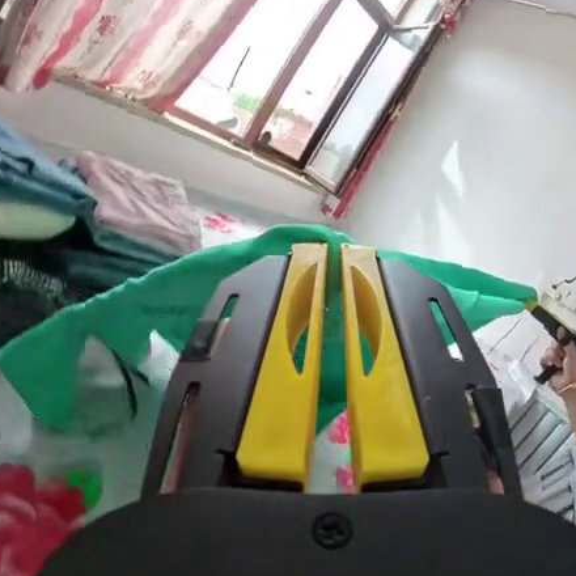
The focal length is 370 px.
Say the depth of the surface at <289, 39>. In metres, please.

The depth is 2.240 metres.

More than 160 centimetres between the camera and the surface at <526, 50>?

yes

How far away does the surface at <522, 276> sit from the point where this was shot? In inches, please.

Around 86.8 inches.

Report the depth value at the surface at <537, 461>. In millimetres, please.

About 1999 millimetres.

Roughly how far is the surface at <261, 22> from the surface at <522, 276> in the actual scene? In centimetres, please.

Around 250.7 centimetres.

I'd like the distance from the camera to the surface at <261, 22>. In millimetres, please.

The surface at <261, 22> sits about 2039 millimetres away.

